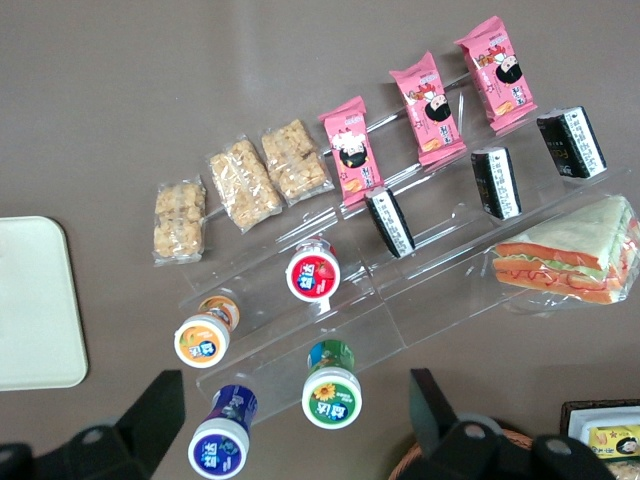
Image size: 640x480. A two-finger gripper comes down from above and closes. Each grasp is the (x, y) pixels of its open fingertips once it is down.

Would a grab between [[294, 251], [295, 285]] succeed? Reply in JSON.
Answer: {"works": false, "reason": "too_narrow"}

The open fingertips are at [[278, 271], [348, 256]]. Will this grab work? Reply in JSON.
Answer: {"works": true}

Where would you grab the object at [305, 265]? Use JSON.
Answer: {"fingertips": [[279, 264], [348, 272]]}

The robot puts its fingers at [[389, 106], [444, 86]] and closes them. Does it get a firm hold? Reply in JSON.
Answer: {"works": true}

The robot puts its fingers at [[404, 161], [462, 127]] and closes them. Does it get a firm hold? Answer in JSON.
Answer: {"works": true}

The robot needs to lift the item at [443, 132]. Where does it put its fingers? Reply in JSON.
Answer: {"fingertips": [[397, 137], [454, 110]]}

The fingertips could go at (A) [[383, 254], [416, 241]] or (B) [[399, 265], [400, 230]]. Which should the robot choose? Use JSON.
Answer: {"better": "A", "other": "finger_hits_object"}

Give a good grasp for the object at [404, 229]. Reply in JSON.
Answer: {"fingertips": [[367, 230], [408, 209]]}

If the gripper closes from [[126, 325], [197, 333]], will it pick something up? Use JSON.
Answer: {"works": false, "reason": "finger_hits_object"}

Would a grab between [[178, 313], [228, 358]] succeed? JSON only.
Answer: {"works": true}

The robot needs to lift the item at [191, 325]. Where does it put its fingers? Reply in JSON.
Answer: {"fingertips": [[180, 313], [236, 351]]}

